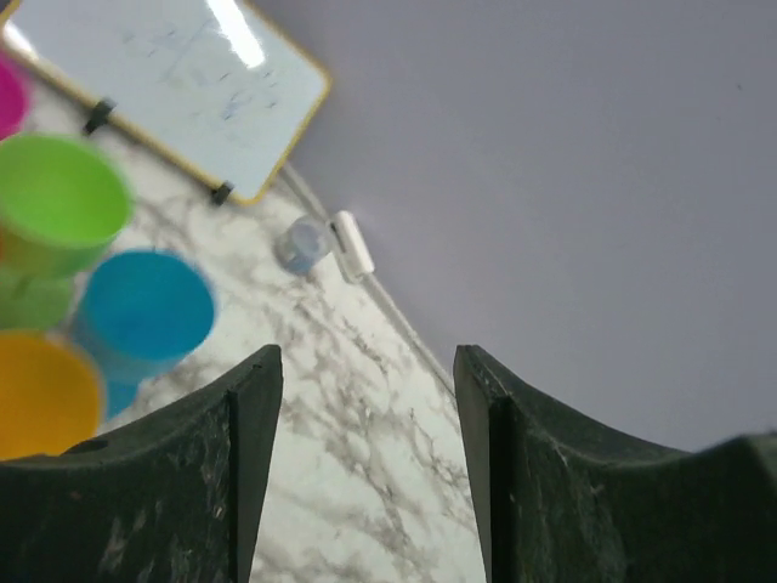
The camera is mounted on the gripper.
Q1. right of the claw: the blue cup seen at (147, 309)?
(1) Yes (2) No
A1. (2)

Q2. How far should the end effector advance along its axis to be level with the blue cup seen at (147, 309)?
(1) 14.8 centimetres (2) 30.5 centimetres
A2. (1)

